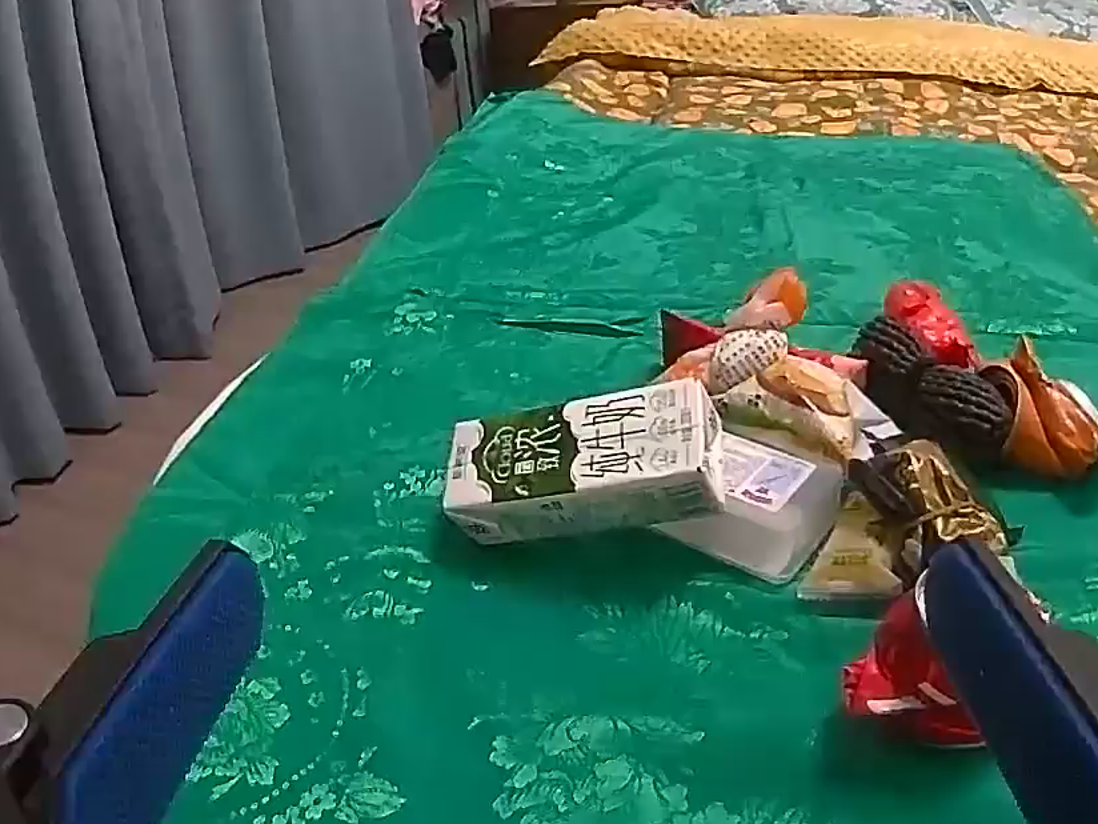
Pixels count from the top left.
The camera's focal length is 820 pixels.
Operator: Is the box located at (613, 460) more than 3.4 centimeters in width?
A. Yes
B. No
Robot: A
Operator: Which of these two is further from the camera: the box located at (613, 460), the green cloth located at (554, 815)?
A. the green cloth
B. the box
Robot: B
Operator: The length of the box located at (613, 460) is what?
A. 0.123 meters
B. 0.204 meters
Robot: A
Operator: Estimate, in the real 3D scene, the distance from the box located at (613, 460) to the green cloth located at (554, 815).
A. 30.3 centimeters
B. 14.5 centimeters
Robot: B
